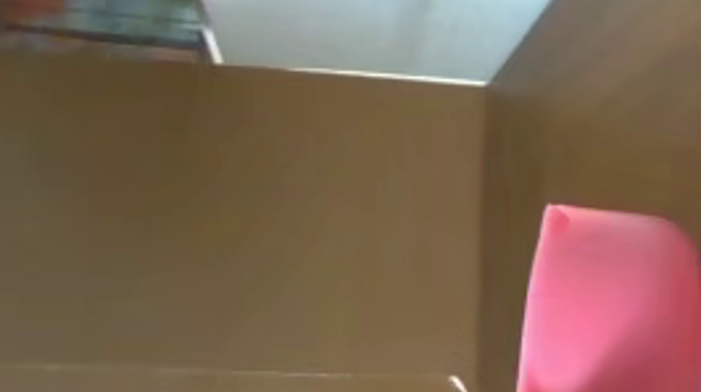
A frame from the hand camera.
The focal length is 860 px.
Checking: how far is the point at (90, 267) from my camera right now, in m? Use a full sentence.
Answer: In this image, the depth of the point at (90, 267) is roughly 1.156 m.
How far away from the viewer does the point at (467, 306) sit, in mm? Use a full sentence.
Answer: The point at (467, 306) lies at roughly 1155 mm from the camera.
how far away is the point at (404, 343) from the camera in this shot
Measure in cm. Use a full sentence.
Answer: The point at (404, 343) lies at roughly 114.5 cm from the camera.
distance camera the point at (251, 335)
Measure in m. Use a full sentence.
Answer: The point at (251, 335) appears at a camera distance of 1.143 m.
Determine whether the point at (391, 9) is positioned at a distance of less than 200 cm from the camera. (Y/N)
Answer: Y
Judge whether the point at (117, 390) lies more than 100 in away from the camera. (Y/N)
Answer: N
